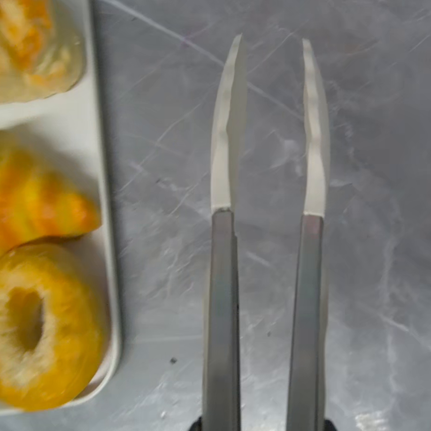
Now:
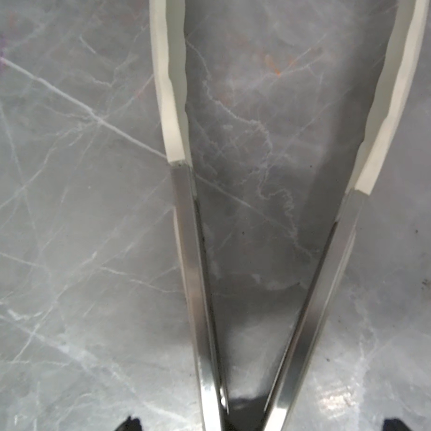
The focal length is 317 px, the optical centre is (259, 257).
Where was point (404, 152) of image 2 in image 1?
[429, 104]
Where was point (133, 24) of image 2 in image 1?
[263, 23]
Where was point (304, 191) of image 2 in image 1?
[360, 125]
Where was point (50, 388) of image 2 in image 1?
[187, 234]
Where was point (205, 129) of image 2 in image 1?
[300, 84]
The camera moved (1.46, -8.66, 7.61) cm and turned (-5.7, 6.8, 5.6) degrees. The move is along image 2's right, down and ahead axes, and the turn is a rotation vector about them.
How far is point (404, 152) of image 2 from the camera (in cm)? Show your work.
Same point in image 1: (429, 104)
Lens distortion: small, but non-square pixels can throw off triangulation
Depth ≈ 14.5 cm
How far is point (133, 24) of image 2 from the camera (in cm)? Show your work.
Same point in image 1: (263, 23)
Lens distortion: small, but non-square pixels can throw off triangulation
Depth ≈ 13.8 cm
